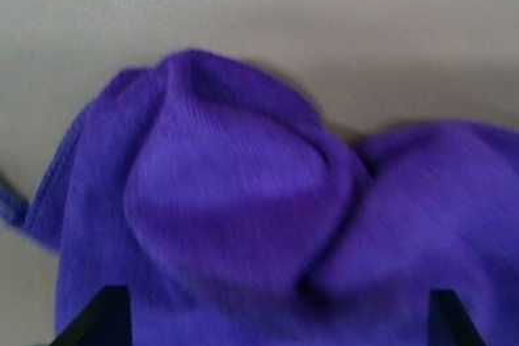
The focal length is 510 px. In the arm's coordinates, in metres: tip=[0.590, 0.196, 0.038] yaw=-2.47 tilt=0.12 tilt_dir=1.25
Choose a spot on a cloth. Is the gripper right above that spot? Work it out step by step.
Cloth: pixel (281, 250)
Going straight down, the gripper lands at: (290, 279)
Gap right in the picture ≈ -0.003 m
Gap up in the picture ≈ 0.010 m
Picture right, in the arm's axes = (cos(yaw), sin(yaw)) = (cos(-2.47), sin(-2.47)) = (-0.783, -0.622)
Picture up, in the arm's axes = (-sin(yaw), cos(yaw)) = (0.622, -0.783)
Move = gap right * picture right + gap up * picture up = -0.003 * (-0.783, -0.622) + 0.010 * (0.622, -0.783) = (0.009, -0.006) m
New position = tip + move = (0.590, 0.196) + (0.009, -0.006) = (0.599, 0.190) m
Length of the move = sqrt(0.009^2 + (-0.006)^2) = 0.011 m
Lined up (within 0.02 m)? 0.011 < 0.02, so yes
